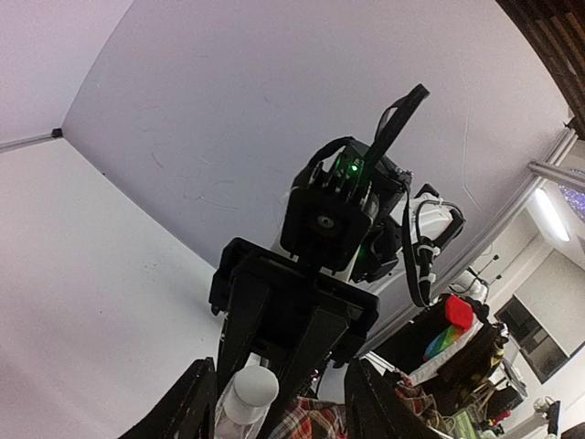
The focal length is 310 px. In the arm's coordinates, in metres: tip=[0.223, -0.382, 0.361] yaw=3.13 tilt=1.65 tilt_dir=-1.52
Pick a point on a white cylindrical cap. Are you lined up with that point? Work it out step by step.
White cylindrical cap: at (252, 392)
Where the gripper would land if lowered straight down: (273, 380)
Offset right in the image ≈ -0.005 m
Offset up in the image ≈ -0.005 m
Image right, in the arm's axes = (cos(yaw), sin(yaw)) = (cos(3.13), sin(3.13)) = (-1.000, 0.012)
Image up, in the arm's axes = (-sin(yaw), cos(yaw)) = (-0.012, -1.000)
Move = offset right · image right + offset up · image up = -0.005 · (-1.000, 0.012) + (-0.005) · (-0.012, -1.000) = (0.005, 0.005) m
Target = tip + move = (0.223, -0.382) + (0.005, 0.005) = (0.228, -0.377) m
Distance to move = √(0.005² + 0.005²) = 0.007 m
Lined up (within 0.02 m)? 0.007 < 0.02, so yes
